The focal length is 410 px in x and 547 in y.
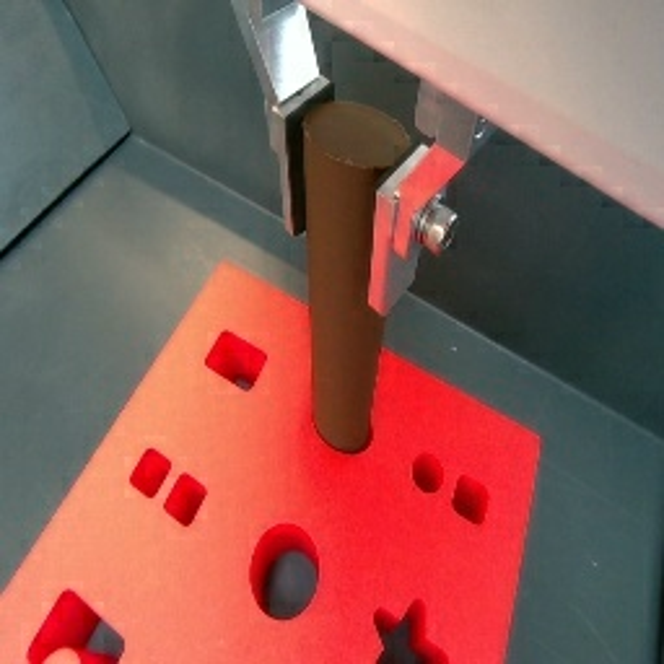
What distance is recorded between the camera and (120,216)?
38.3 centimetres

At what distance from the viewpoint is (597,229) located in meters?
0.252

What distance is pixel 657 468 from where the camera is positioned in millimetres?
280

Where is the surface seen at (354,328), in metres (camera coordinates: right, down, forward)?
(0.012, -0.001, 0.168)

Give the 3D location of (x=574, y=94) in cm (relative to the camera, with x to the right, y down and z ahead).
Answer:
(3.8, -2.7, 6.0)

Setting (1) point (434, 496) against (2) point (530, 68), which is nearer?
(2) point (530, 68)

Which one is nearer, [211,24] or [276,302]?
[276,302]

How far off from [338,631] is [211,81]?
327 millimetres

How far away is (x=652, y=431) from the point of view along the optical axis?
0.289 m

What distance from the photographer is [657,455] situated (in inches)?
11.18

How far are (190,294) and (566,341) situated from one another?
0.296 m

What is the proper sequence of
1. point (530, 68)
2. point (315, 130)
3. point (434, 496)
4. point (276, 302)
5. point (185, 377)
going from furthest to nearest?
1. point (276, 302)
2. point (185, 377)
3. point (434, 496)
4. point (315, 130)
5. point (530, 68)

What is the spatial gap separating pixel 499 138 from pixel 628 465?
193mm

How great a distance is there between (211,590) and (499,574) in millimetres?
146

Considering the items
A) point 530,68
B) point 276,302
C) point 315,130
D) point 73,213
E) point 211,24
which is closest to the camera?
point 530,68

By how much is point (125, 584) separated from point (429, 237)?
0.194m

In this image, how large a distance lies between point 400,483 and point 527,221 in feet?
0.523

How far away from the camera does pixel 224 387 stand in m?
0.249

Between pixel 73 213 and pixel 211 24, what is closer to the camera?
pixel 211 24

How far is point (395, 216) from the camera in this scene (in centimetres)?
11.6

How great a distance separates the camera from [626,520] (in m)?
0.264

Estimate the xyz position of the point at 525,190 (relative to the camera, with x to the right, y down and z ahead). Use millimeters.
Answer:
(132, -70, 264)

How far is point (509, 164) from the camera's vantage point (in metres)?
0.262
